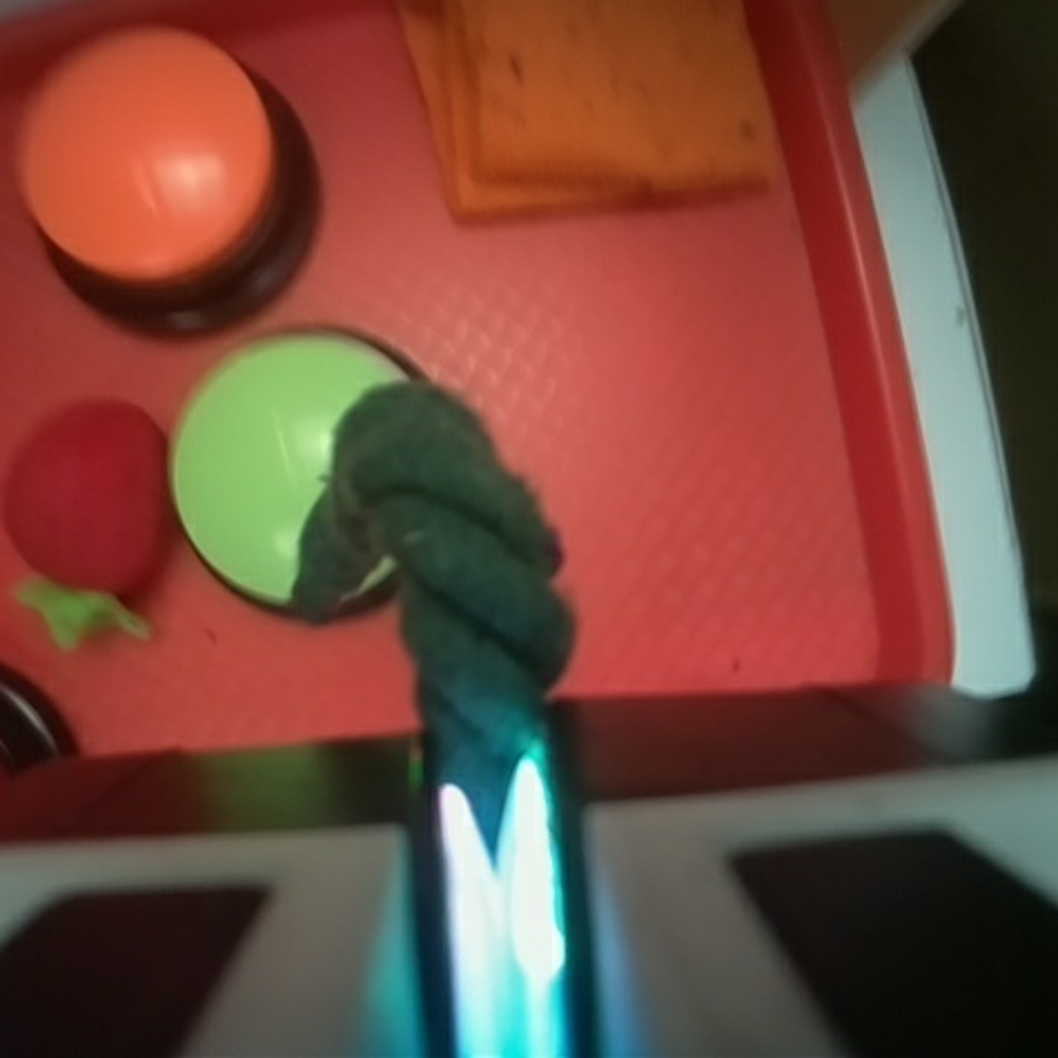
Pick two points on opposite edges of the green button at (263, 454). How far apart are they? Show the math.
Physical span ≈ 6.8 cm
Opposite edges: (208, 559), (327, 333)
Span in pixels = √((327 - 208)² + (559 - 333)²) = 255 px
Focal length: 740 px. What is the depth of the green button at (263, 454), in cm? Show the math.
Distance = focal length × physical span / span in pixels = 740 × 6.8 / 255 = 19.7 cm
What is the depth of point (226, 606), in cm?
22.8
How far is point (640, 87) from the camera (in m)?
0.214
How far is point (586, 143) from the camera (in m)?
0.210
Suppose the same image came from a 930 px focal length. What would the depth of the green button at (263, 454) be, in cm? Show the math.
Distance = focal length × physical span / span in pixels = 930 × 6.8 / 255 = 24.8 cm
